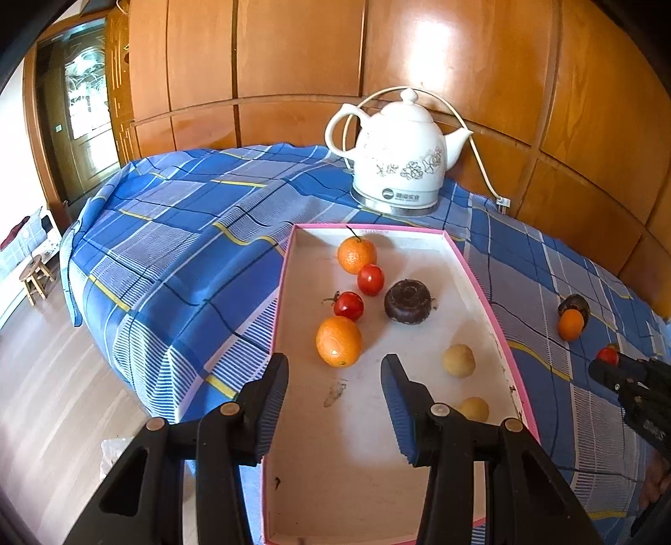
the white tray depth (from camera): 13.3 cm
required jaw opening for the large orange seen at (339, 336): 3.3 cm
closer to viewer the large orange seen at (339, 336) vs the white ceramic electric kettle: the large orange
